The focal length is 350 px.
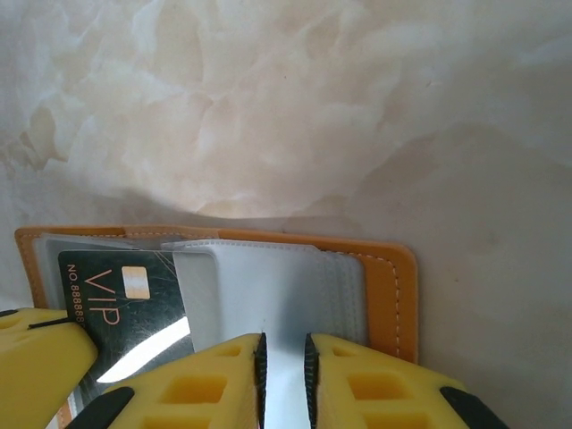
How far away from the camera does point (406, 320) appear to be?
0.266ft

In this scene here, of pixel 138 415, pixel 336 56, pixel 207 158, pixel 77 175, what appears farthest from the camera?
pixel 77 175

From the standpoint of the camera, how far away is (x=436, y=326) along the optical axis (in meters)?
0.08

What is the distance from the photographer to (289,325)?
9.5cm

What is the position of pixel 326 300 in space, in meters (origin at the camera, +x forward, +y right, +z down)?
(0.088, 0.010, 0.021)

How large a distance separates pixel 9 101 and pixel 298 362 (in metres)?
0.19

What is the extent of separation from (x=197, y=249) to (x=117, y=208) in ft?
0.19

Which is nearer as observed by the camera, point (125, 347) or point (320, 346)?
point (320, 346)

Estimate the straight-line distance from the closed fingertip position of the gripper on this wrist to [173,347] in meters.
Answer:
0.04

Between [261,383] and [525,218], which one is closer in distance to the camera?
[525,218]

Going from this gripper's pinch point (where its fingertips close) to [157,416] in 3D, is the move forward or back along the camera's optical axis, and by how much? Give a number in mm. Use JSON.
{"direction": "back", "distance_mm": 35}

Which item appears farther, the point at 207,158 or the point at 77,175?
the point at 77,175

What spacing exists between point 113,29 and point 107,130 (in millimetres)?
36

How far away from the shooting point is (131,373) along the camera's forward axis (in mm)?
120

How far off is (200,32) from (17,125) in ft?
0.45

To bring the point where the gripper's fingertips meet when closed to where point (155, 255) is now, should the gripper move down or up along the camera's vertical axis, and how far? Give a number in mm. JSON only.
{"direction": "up", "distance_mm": 24}

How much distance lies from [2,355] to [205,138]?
0.09 metres

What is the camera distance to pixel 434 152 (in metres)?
0.07

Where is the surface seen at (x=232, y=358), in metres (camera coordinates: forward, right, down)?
(0.075, -0.011, 0.030)

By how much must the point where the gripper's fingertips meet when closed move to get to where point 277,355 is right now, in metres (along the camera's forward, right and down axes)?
(0.007, -0.003, 0.004)

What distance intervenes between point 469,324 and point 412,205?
0.03 m

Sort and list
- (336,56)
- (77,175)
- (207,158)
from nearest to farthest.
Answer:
1. (336,56)
2. (207,158)
3. (77,175)

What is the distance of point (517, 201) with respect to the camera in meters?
0.07

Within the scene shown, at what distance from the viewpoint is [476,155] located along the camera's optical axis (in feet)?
0.22

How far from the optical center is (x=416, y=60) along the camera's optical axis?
70mm

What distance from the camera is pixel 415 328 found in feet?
0.27

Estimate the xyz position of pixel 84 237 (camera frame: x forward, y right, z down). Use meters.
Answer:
(0.123, -0.071, 0.007)
